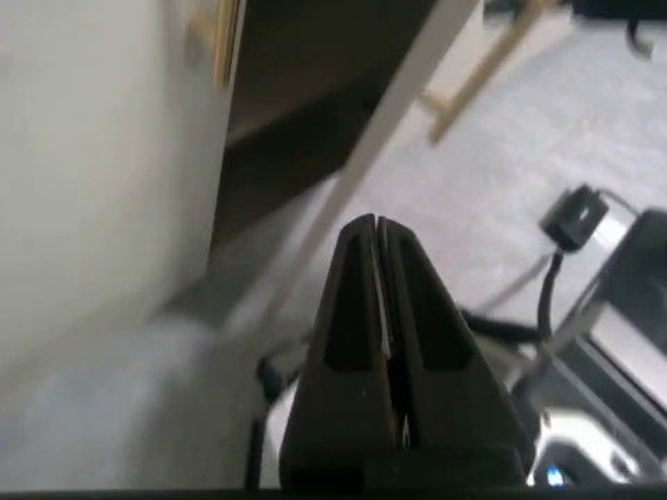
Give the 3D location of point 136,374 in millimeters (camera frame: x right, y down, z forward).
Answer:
(-297, 189, 685)

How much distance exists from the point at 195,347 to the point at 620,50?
4.751ft

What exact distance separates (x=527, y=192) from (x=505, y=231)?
13.0cm

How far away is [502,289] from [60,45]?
0.868m

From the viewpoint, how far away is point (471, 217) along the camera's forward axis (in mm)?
942

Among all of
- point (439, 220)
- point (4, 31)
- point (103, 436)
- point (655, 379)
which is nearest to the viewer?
point (4, 31)

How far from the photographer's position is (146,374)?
2.262ft

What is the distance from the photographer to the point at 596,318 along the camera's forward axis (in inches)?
16.38

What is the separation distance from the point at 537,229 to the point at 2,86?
39.31 inches

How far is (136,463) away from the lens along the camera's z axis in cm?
64.4

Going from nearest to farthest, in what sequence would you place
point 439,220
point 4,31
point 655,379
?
point 4,31 → point 655,379 → point 439,220

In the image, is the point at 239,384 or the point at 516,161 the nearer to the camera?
the point at 239,384

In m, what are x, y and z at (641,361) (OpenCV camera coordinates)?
(0.283, 0.103, 0.401)

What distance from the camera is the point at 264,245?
2.711 ft

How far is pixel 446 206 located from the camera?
932mm

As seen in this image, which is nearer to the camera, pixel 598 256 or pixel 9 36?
pixel 9 36

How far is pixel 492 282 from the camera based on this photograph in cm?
91.5

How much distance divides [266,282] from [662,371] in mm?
590

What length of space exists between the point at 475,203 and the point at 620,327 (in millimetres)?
570

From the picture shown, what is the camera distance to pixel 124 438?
65.0cm

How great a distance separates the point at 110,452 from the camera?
25.08 inches

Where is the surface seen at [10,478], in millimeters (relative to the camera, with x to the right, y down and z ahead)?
(-420, 298, 584)

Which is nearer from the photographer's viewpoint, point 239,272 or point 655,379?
point 655,379
